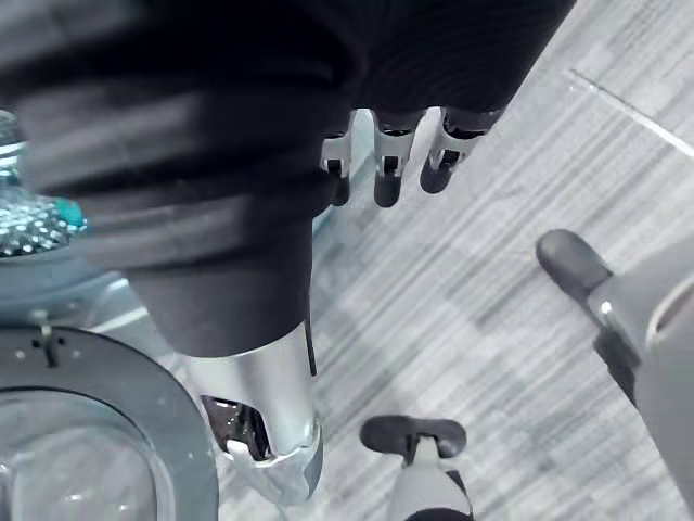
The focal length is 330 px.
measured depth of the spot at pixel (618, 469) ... 18.8 inches.
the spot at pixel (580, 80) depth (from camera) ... 20.1 inches.
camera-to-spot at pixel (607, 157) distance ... 19.4 inches.
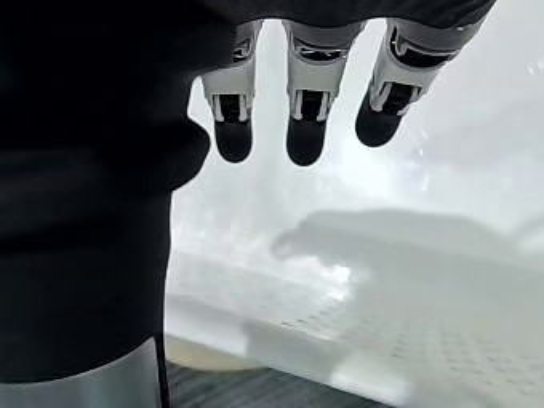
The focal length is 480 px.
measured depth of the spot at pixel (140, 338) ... 2.5 inches.
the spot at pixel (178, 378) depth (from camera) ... 27.6 inches.
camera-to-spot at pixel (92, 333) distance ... 2.3 inches.
